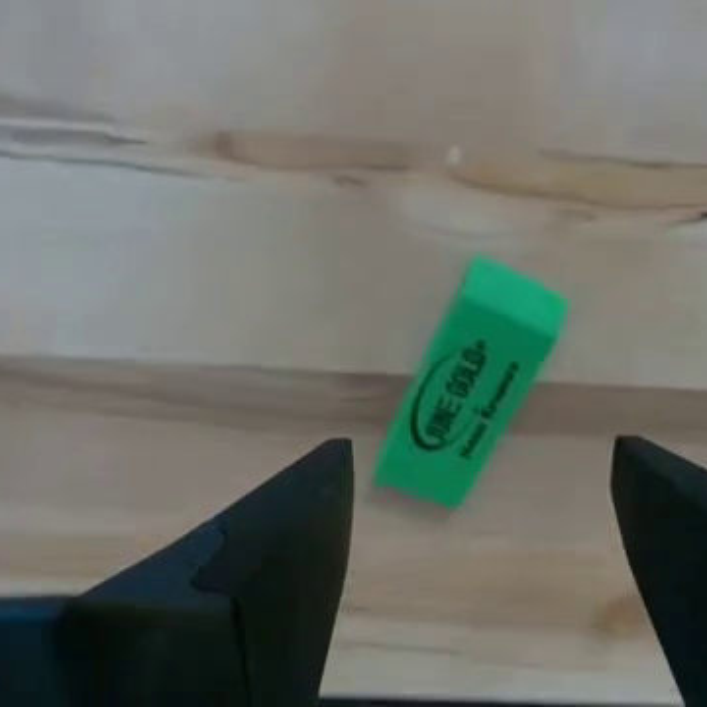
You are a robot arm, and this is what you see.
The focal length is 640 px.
Does the hand's line of travel pass the green eraser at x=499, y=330 at a distance of 0.81 centimetres or less? Yes or no?
No

Still short of the green eraser after the jaws advance 3 centimetres straight ahead? Yes or no?
No

